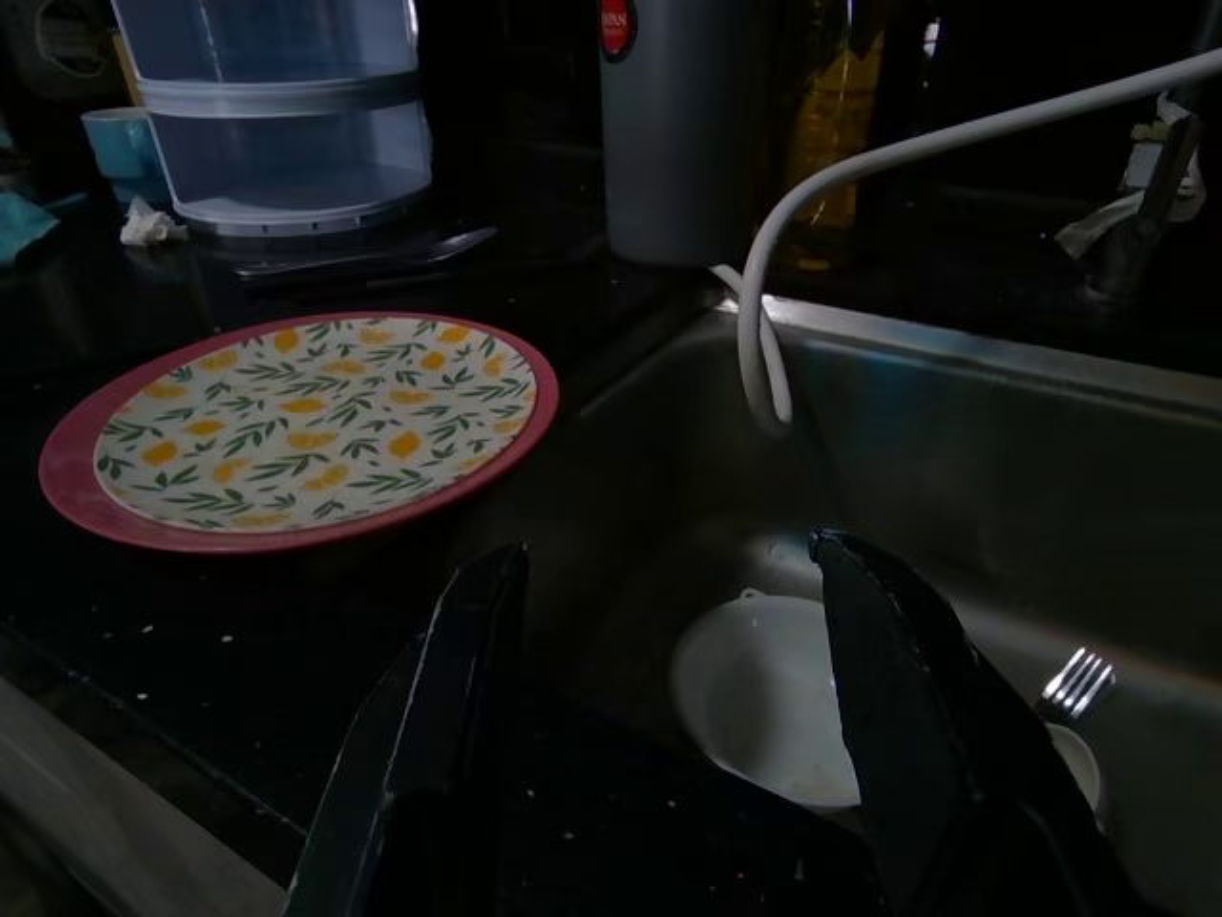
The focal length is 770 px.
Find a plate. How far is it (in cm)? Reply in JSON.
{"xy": [306, 423], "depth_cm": 34.1}
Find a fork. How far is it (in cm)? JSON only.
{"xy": [1075, 681], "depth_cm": 47.0}
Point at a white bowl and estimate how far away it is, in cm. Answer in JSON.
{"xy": [774, 696], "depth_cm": 48.0}
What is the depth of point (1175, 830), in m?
0.41
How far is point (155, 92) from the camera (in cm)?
59.2
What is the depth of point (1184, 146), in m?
0.39
